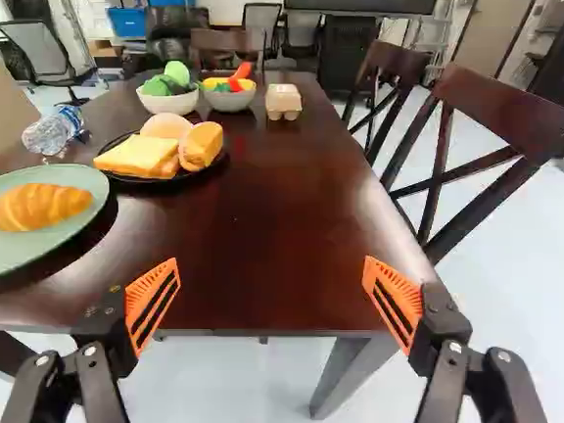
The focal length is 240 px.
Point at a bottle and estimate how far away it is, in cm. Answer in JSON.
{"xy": [54, 130], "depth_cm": 46.6}
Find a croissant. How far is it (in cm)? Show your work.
Location: (33, 208)
Endpoints: (32, 183), (35, 229)
Apparent span = √((35 - 32)² + (229 - 183)²) = 46 px
Real span ≈ 6.4 cm
Depth = focal length · real span / apparent span = 240 · 6.4 / 46 = 33.4 cm
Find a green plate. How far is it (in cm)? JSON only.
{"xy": [6, 258], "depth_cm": 27.5}
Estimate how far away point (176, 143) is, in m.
0.45
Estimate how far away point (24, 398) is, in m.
0.09
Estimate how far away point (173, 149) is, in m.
0.44
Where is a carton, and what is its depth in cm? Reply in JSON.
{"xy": [285, 101], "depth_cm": 62.0}
